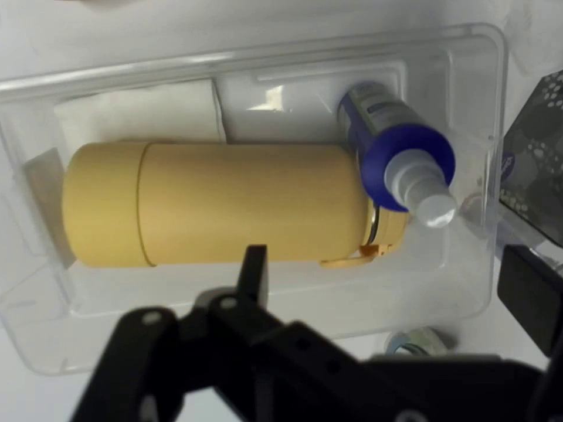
(1) What is the distance between the camera and the surface at (325,359), in inches? Just the number.
Solution: 3.4
(2) How far off is the surface at (231,43) from the yellow bottle seen at (239,201), in inches? Just the number.
Solution: 5.1
(3) What's the as-the-crow-flies distance from the surface at (525,305) to the blue bottle seen at (406,138), in inches? Just the number.
Solution: 4.4
(4) In three-dimensional space, how far apart are the surface at (56,190) and the surface at (325,359), in inches? Just the number.
Solution: 12.6
(5) Estimate the camera's range to the yellow bottle seen at (239,201). (in inches) Just the number.
Solution: 11.4
(6) The surface at (451,91) — depth, in inches? Just the number.
Solution: 13.1
(7) between the surface at (403,192) and the surface at (79,325) which is further from camera
Solution: surface at (79,325)
(8) Tell me the distance from the viewpoint to the blue bottle seen at (406,138). (in inches) Just the number.
Solution: 8.8
